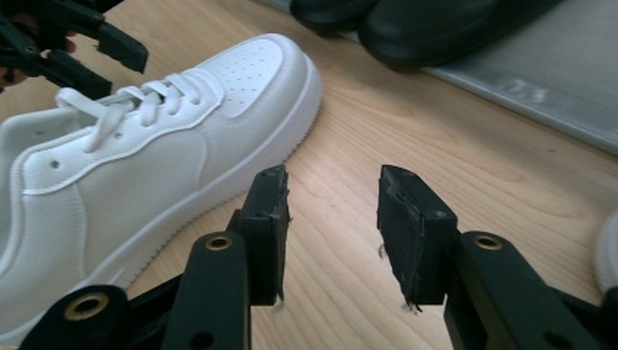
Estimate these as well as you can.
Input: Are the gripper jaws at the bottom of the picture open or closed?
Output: The jaws are open, with a gap between them.
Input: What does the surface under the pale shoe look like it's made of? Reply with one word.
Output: Wood
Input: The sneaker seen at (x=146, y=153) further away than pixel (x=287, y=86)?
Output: nope
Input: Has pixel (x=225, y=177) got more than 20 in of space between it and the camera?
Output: nope
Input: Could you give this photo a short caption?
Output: Robot gripper beside a white lace-up shoe
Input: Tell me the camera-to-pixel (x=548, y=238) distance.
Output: 6.7 in
